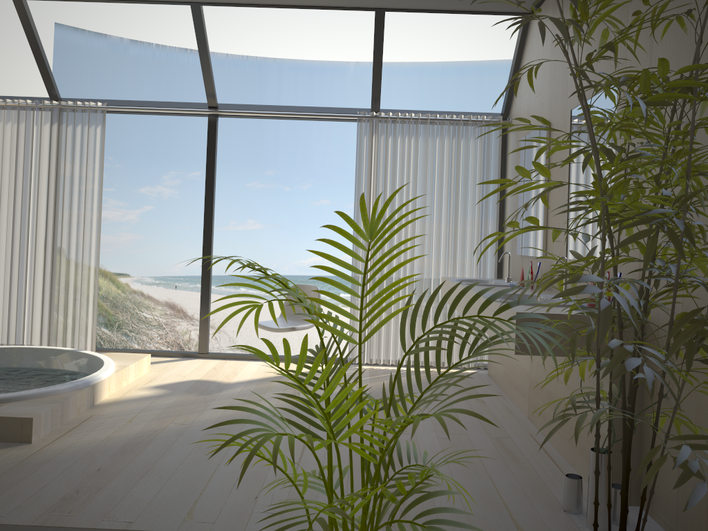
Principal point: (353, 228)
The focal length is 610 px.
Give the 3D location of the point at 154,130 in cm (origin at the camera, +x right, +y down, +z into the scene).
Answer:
(-477, -235, 1463)

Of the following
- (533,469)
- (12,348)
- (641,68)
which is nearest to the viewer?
(641,68)

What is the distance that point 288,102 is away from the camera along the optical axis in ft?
50.7

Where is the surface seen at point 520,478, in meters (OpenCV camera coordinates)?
(0.75, 1.13, 2.76)

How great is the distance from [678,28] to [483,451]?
2.12m

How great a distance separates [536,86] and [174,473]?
3.34 meters

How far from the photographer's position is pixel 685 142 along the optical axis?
1.36 m

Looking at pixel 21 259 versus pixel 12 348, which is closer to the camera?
pixel 12 348

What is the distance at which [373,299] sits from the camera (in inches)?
52.9

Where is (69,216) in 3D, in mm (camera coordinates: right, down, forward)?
(-2374, -106, 5107)

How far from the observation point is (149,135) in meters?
14.6

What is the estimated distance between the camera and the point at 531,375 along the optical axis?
368 centimetres

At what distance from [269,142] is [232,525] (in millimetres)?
13681

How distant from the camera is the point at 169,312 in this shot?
48.4 ft

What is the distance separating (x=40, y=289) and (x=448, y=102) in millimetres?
11776

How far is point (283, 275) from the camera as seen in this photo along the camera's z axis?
50.5 ft

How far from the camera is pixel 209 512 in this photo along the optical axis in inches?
90.8

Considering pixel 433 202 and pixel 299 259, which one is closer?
pixel 433 202

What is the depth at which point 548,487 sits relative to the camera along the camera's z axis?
8.77 ft

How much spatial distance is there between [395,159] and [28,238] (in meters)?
3.13

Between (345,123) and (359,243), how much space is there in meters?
14.5

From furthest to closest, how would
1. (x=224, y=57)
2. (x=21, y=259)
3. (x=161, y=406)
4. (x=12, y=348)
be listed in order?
(x=224, y=57) → (x=21, y=259) → (x=12, y=348) → (x=161, y=406)

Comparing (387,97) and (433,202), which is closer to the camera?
(433,202)
